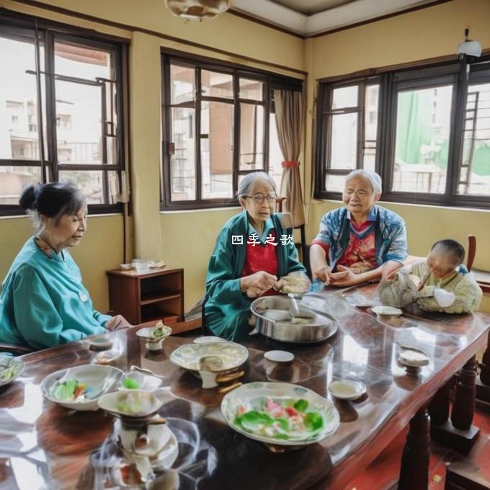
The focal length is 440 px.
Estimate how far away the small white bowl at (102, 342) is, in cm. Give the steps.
Endpoints: (88, 343), (112, 343)
Real size ≈ 8.7 cm
Size in the image = 112 - 88 = 24 px
Distance from the camera = focal length · real size / size in the image = 440 · 8.7 / 24 = 159.5 cm
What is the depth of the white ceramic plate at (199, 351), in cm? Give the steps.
Endpoints: (169, 356), (248, 355)
Real size ≈ 26.0 cm
Size in the image = √((248 - 169)² + (356 - 355)²) = 79 px
Distance from the camera = focal length · real size / size in the image = 440 · 26.0 / 79 = 144.8 cm
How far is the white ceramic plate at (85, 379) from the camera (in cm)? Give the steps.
Endpoints: (41, 385), (118, 385)
Real size ≈ 22.6 cm
Size in the image = 118 - 41 = 77 px
Distance from the camera = focal length · real size / size in the image = 440 · 22.6 / 77 = 129.1 cm
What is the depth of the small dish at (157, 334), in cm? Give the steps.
Endpoints: (163, 322), (147, 349)
Real size ≈ 11.2 cm
Size in the image = √((163 - 147)² + (349 - 322)²) = 31 px
Distance from the camera = focal length · real size / size in the image = 440 · 11.2 / 31 = 159.0 cm
